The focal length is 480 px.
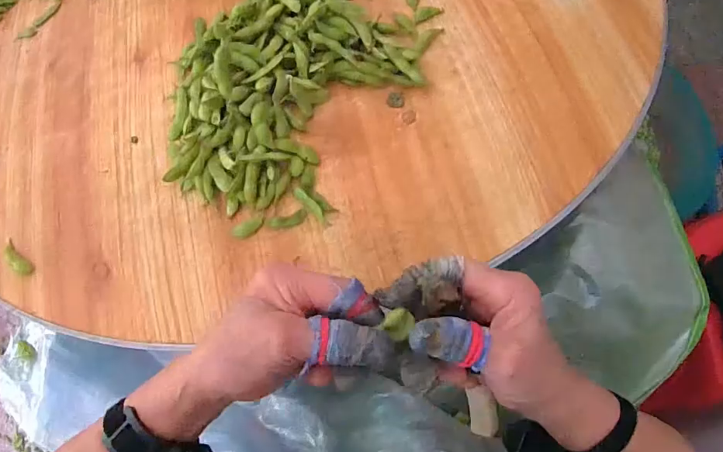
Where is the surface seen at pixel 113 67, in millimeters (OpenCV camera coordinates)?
(-251, -165, 420)

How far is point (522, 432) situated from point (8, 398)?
504 mm

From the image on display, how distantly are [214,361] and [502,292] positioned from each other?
6.66 inches

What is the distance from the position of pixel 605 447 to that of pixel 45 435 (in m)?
0.469

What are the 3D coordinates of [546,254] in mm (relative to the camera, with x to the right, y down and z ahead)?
(172, 25, 419)

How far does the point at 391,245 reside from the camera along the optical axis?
0.368 metres

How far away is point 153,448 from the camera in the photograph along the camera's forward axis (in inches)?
9.79

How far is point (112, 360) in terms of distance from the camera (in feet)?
1.301

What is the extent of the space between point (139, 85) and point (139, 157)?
0.080 m

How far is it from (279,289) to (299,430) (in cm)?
16.9

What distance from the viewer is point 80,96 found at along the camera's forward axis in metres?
0.411

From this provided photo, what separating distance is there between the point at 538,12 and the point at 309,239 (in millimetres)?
327

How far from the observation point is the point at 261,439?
1.199ft

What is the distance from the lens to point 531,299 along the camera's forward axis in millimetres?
268

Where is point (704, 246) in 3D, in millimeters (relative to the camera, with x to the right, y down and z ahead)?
(509, 28, 569)

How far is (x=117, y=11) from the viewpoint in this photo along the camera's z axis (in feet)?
1.449

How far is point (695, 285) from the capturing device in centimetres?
39.8

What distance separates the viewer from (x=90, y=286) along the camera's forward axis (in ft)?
1.175
